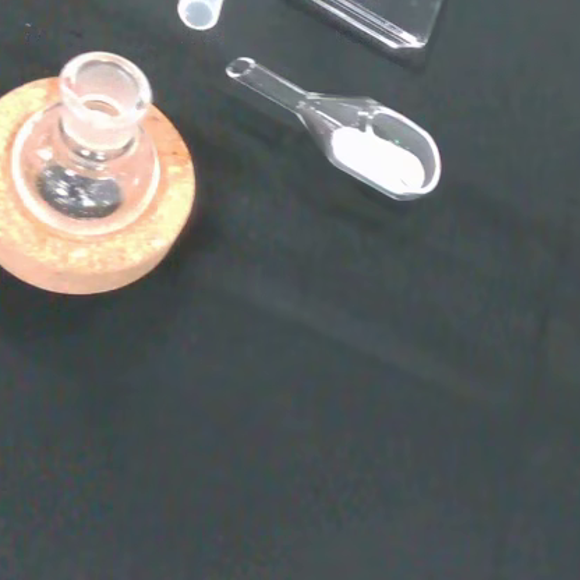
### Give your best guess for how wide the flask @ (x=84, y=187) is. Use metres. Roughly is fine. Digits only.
0.05

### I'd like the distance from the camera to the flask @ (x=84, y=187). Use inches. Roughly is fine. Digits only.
12

